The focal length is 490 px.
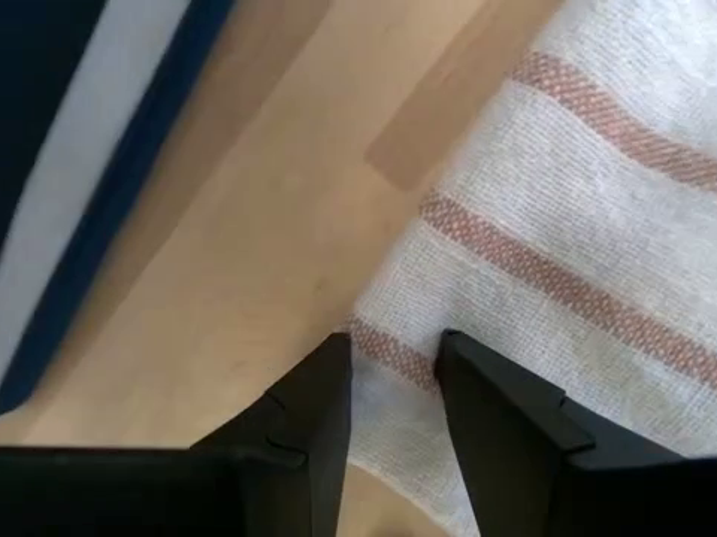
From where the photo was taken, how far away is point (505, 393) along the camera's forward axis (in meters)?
0.074

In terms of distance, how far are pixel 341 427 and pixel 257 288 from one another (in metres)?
0.050

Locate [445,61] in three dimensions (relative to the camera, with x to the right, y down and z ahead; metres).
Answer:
(0.020, -0.047, 0.111)

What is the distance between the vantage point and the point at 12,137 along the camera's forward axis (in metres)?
0.127

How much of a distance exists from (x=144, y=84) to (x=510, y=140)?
91 millimetres

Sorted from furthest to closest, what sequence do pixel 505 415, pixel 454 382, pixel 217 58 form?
pixel 217 58 → pixel 454 382 → pixel 505 415

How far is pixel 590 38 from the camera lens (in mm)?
101

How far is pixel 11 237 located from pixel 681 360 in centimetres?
16.9

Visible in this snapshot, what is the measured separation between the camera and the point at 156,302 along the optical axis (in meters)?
0.129

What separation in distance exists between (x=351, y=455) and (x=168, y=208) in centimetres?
7.9

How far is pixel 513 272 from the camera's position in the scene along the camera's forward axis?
0.351ft

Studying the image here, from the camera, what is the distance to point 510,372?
3.24 inches

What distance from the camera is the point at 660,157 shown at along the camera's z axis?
103 mm

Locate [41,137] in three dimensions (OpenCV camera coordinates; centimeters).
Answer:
(-8.6, -3.5, 12.6)

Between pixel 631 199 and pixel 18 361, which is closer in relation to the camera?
pixel 631 199

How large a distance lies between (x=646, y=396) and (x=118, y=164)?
136 millimetres

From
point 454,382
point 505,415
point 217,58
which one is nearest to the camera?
point 505,415

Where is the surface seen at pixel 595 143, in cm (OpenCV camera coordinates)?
(5.0, -2.6, 10.3)

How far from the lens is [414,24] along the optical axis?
112 mm

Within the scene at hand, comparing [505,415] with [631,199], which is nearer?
[505,415]

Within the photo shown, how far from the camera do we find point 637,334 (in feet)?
0.339

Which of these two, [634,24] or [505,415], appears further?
[634,24]
